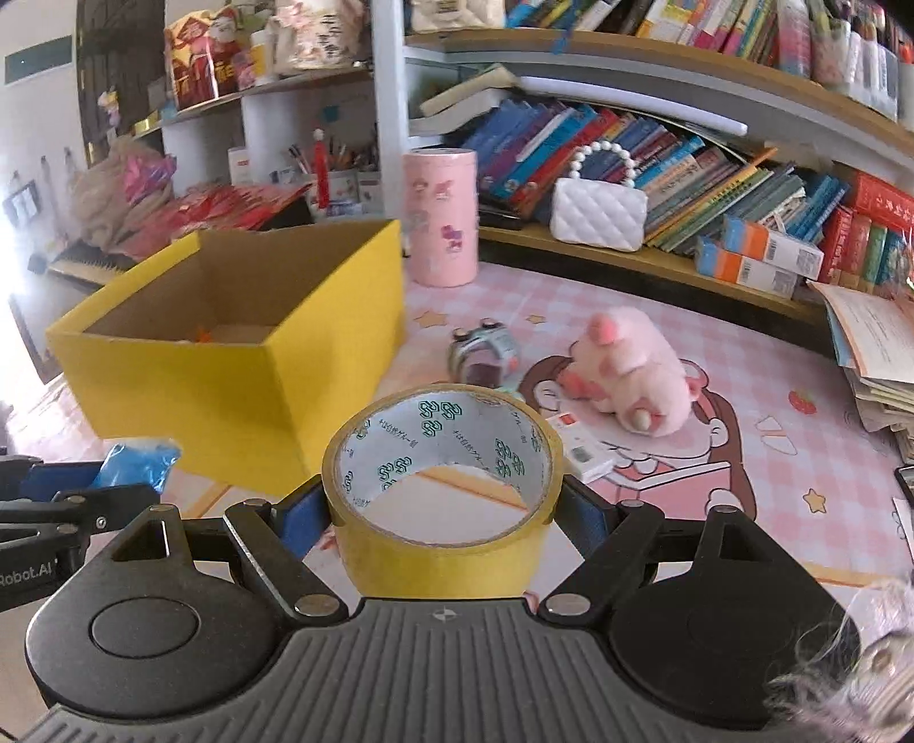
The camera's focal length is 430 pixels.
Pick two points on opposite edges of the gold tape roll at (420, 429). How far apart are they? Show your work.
Real span: about 6.4 cm
Edges: (326, 491), (558, 491)
Apparent span = 558 - 326 = 232 px
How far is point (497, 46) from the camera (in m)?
0.46
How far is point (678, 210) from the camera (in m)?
0.48
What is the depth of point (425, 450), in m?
0.16
